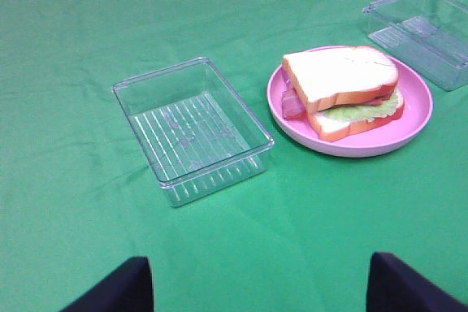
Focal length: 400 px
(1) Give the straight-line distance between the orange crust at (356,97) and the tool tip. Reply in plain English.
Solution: The gap between the jaw tips and the orange crust at (356,97) is about 40.8 centimetres.
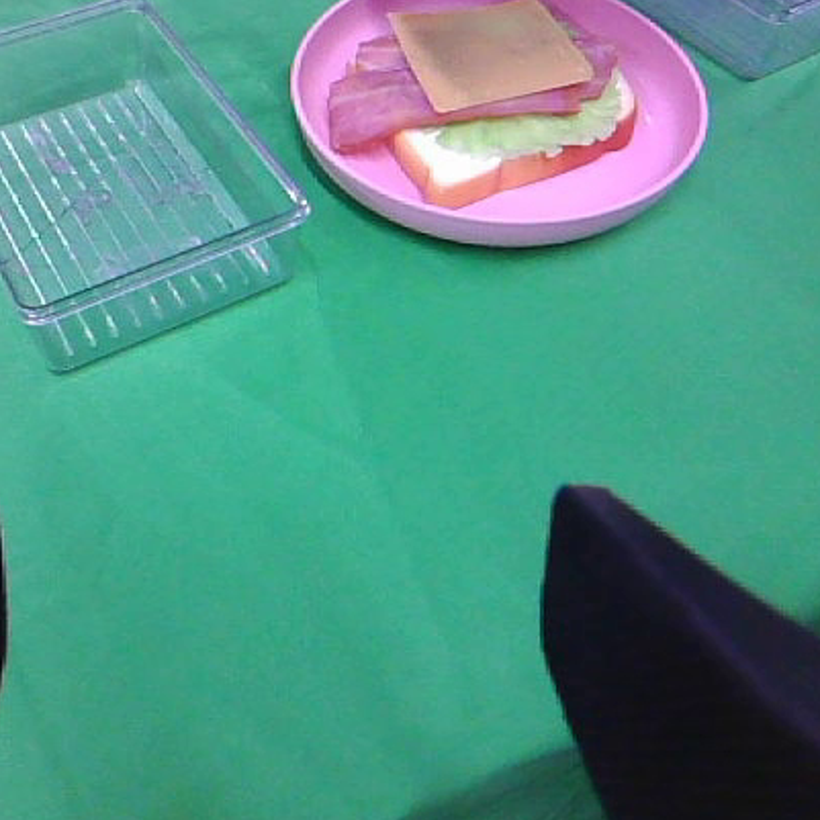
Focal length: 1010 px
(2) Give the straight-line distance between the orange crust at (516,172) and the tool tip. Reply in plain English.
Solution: The gap between the jaw tips and the orange crust at (516,172) is about 40.9 centimetres.
